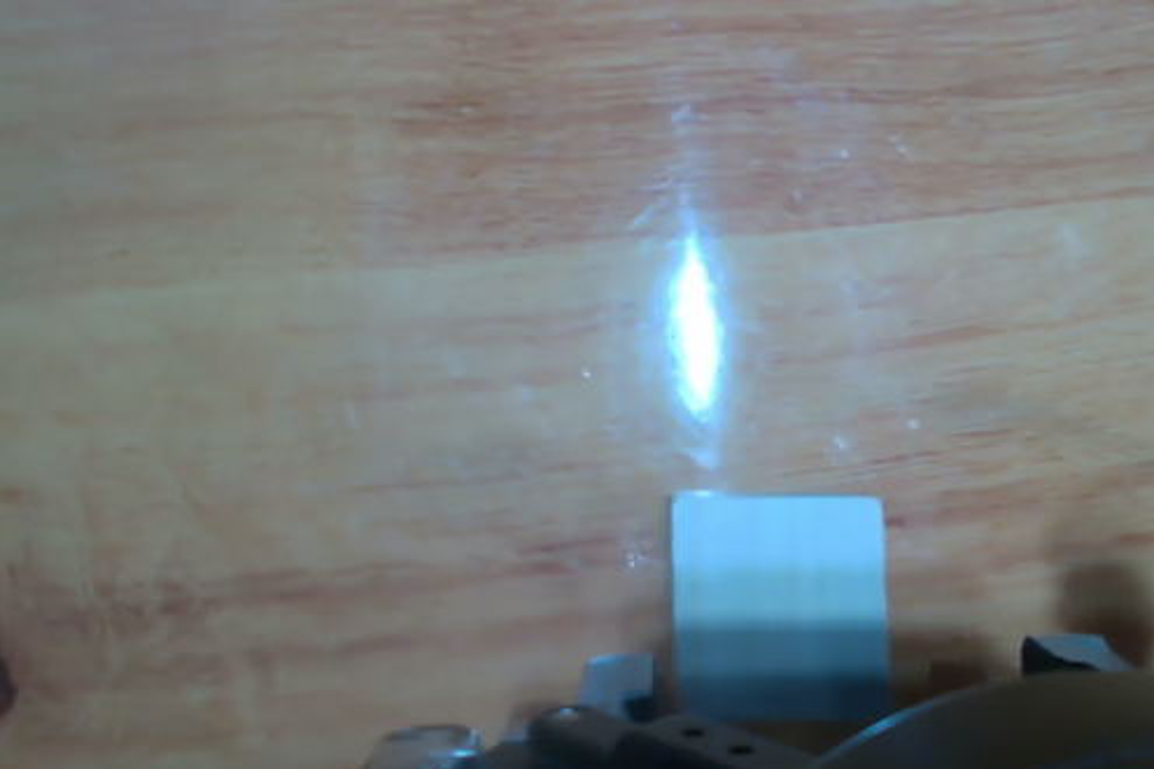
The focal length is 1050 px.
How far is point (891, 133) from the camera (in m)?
0.295
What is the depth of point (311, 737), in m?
0.290
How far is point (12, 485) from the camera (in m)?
0.298
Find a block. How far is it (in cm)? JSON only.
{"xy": [777, 600], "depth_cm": 28.8}
